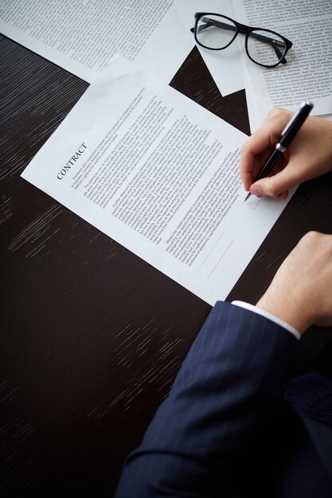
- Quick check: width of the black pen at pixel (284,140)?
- 1.3 cm
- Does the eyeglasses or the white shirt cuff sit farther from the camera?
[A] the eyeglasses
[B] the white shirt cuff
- [A] the eyeglasses
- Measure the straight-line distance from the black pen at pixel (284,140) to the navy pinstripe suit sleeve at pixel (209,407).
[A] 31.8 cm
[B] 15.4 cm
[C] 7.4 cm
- [A] 31.8 cm
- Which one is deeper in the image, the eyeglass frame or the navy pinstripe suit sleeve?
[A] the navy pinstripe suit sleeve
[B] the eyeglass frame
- [B] the eyeglass frame
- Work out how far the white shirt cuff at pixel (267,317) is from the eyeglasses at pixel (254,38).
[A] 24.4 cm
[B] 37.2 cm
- [B] 37.2 cm
